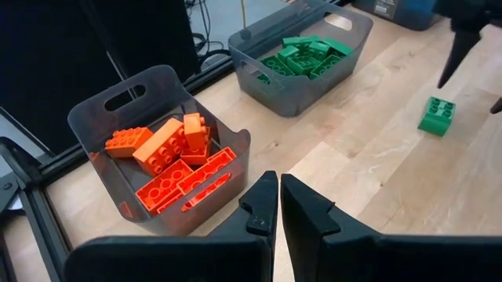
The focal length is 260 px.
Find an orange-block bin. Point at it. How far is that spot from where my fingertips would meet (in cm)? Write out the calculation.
Where the fingertips would meet: at (276, 188), depth ≈ 11.0 cm
Orange-block bin: at (159, 193), depth ≈ 28.5 cm
Ahead = object depth − fingertip depth = 28.5 − 11.0 = 17.5 cm
Right of the fingertips ≈ -11.5 cm
Down from the fingertips ≈ 3.6 cm
Straight-line distance = √(ahead² + right² + down²) = √(17.5² + (-11.5)² + 3.6²) = 21.2 cm
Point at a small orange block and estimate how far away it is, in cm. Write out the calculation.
Pixel: (196, 130)
Opposite edges: (192, 114), (199, 148)
Span in pixels = √((199 − 192)² + (148 − 114)²) = 35 px
True span ≈ 4.3 cm
Depth = focal length × true span ÷ span in pixels = 260 × 4.3 ÷ 35 = 31.9 cm
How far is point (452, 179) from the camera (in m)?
0.297
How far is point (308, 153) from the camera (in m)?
0.337
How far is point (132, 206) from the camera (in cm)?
28.9
